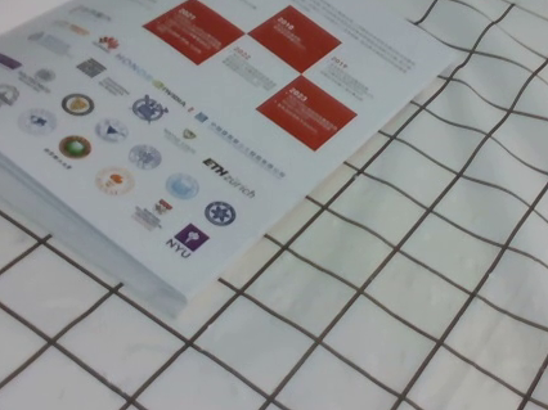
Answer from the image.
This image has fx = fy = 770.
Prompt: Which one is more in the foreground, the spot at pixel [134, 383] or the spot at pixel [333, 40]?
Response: The spot at pixel [134, 383]

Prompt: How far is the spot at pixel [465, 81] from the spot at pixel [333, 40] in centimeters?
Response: Around 9.1 cm

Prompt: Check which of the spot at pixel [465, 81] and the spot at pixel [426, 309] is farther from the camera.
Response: The spot at pixel [465, 81]

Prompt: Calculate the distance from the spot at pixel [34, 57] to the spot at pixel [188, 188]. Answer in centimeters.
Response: Around 12.6 cm

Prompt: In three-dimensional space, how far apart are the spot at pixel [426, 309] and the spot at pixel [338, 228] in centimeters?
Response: Around 6.5 cm

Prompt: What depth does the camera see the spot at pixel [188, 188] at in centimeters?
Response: Around 41.8 cm

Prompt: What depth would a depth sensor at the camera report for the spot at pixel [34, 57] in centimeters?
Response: Around 45.8 cm

